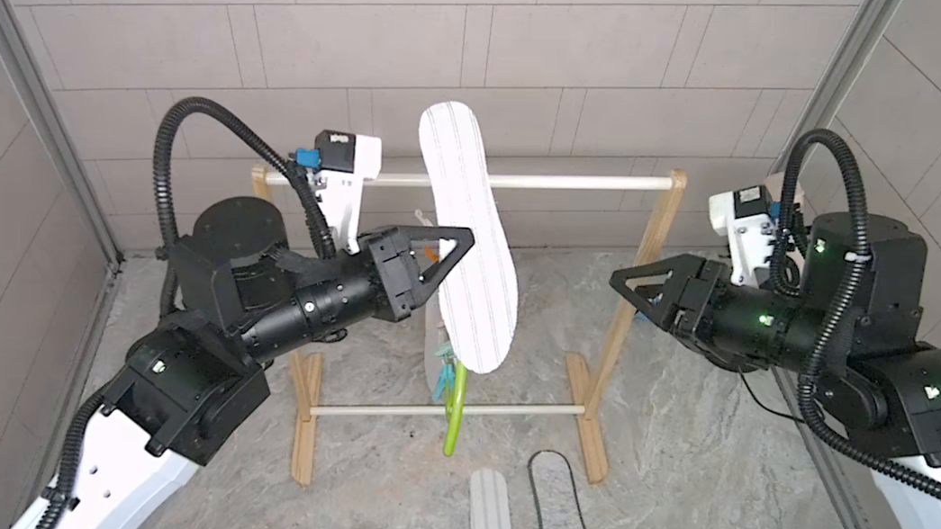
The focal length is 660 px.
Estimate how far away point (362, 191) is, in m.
0.491
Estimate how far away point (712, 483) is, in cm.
94.1
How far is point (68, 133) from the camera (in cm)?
105.9
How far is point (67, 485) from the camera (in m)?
0.405
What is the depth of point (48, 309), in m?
1.069
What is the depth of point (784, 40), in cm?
95.5
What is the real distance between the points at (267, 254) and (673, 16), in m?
0.798
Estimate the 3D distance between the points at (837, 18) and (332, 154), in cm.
85.8
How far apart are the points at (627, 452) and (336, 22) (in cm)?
74.6
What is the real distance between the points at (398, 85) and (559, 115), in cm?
26.5
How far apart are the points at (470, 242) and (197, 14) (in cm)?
63.2
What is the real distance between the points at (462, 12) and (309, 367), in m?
0.572
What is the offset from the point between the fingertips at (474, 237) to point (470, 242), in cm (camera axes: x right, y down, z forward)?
-0.3, 0.5, -0.5
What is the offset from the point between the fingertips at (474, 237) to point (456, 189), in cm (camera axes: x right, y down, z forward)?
-1.4, -3.8, -0.4
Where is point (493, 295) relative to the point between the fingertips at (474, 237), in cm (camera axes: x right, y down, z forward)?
1.7, 4.7, 1.3
